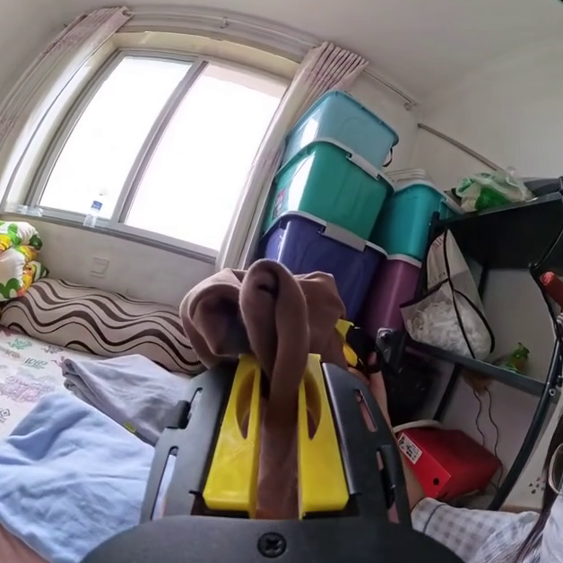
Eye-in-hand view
Which would the camera see as farther away: the spot at pixel column 267, row 230 or the spot at pixel column 332, row 250?
a. the spot at pixel column 267, row 230
b. the spot at pixel column 332, row 250
-> a. the spot at pixel column 267, row 230
Which would the camera see as farther away: the spot at pixel column 188, row 194 or the spot at pixel column 59, row 317?
a. the spot at pixel column 59, row 317
b. the spot at pixel column 188, row 194
-> b. the spot at pixel column 188, row 194
Which would the camera see as farther away: the spot at pixel column 156, row 404 or the spot at pixel column 174, row 298?
a. the spot at pixel column 156, row 404
b. the spot at pixel column 174, row 298
-> b. the spot at pixel column 174, row 298
how far away is the spot at pixel column 81, row 420 from the camera in this shot
a. 42.2cm
b. 29.4cm
-> b. 29.4cm
